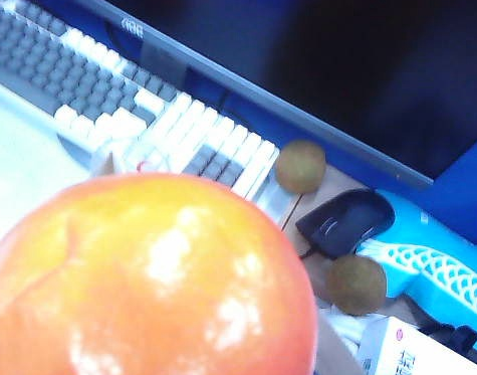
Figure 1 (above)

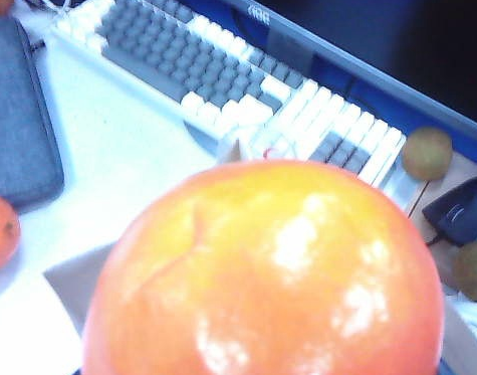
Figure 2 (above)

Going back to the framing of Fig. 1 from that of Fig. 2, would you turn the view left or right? Right.
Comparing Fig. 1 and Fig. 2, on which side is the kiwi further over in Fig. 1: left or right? Left.
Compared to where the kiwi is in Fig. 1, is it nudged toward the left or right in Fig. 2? Right.
